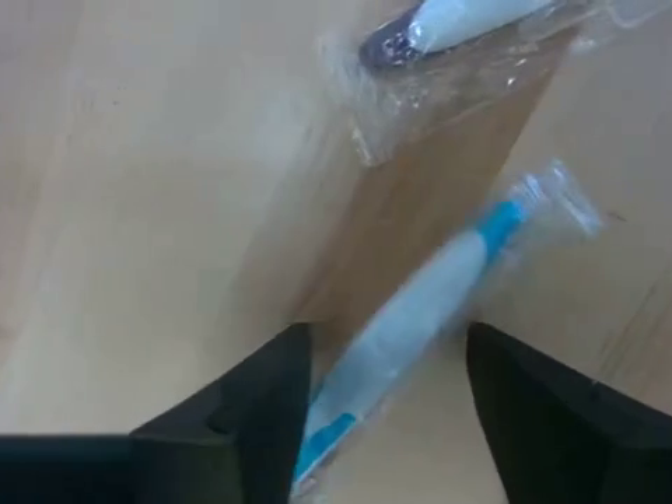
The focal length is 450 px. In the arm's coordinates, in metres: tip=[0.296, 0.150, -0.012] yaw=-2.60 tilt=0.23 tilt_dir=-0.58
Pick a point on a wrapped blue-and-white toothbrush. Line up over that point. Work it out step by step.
Wrapped blue-and-white toothbrush: pixel (416, 315)
Going straight down, the gripper lands at: (397, 335)
Error right in the picture ≈ 0.004 m
Error up in the picture ≈ 0.007 m
Picture right, in the arm's axes = (cos(yaw), sin(yaw)) = (cos(-2.60), sin(-2.60)) = (-0.857, -0.516)
Picture up, in the arm's axes = (-sin(yaw), cos(yaw)) = (0.516, -0.857)
Move = error right × picture right + error up × picture up = 0.004 × (-0.857, -0.516) + 0.007 × (0.516, -0.857) = (0.000, -0.008) m
Goal = tip + move = (0.296, 0.150) + (0.000, -0.008) = (0.296, 0.142) m
Distance to move = √(0.000² + (-0.008)²) = 0.008 m
Lined up before the move (within 0.02 m)? 0.008 < 0.02, so yes
